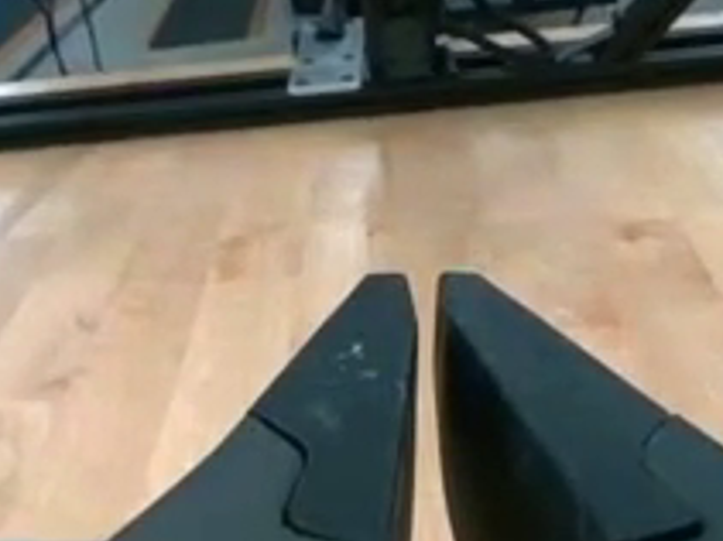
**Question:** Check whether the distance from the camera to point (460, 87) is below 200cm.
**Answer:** yes

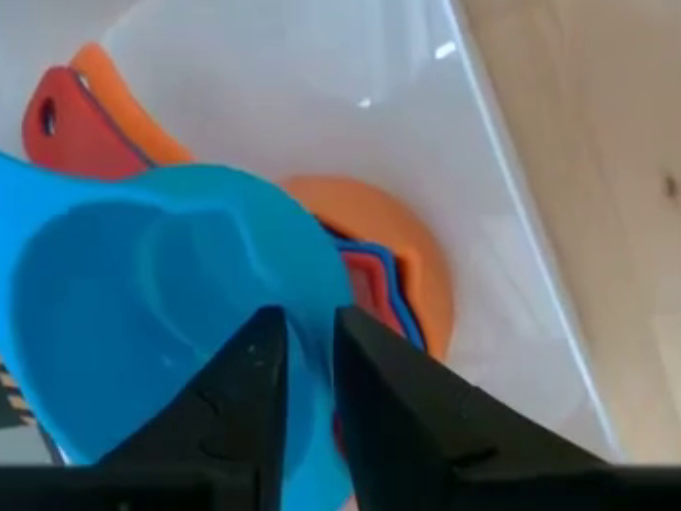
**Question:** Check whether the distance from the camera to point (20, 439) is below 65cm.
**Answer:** no

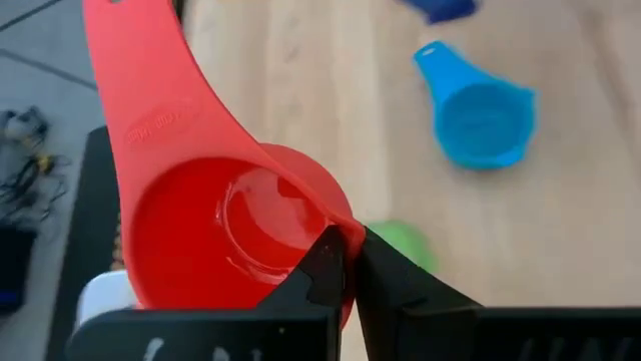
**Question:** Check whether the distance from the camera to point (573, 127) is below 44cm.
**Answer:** yes

